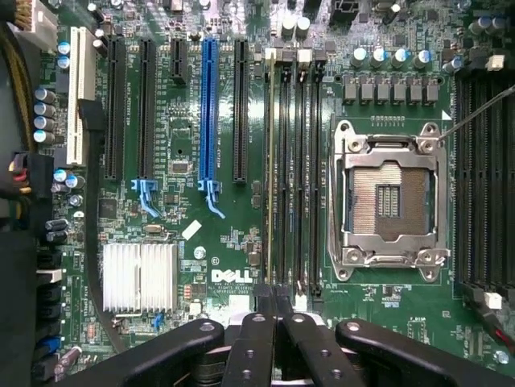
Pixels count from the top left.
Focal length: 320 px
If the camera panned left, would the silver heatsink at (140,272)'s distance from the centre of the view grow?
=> no
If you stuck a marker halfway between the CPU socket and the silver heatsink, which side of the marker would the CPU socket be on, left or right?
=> right
